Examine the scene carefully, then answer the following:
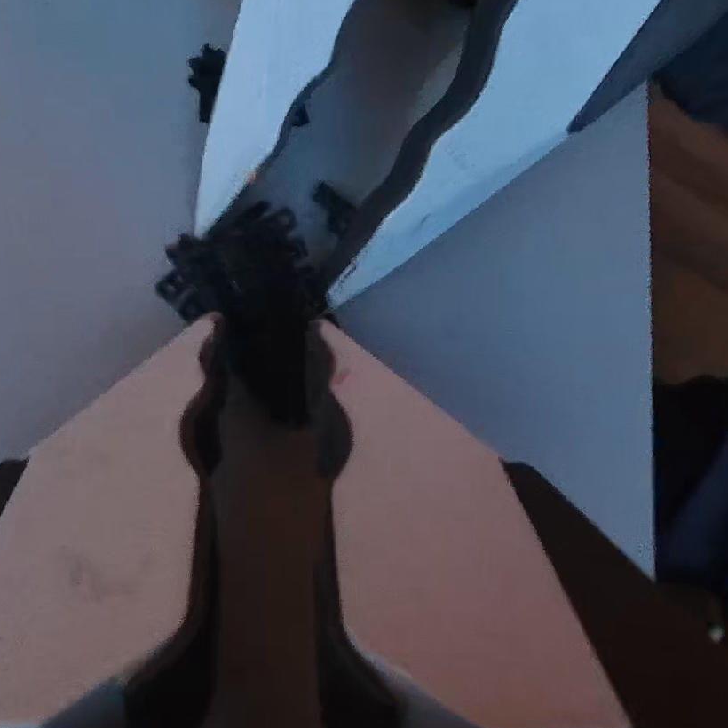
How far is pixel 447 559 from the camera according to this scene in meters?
0.082

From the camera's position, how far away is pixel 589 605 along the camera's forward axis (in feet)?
0.257

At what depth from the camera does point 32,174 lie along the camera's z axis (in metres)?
0.140

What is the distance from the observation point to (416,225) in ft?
0.511

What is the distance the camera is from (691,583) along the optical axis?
1.188ft

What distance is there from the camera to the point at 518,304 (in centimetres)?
22.4

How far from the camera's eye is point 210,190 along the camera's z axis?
150 millimetres

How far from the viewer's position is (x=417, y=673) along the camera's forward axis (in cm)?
6.8

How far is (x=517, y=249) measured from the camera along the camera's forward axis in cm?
23.0
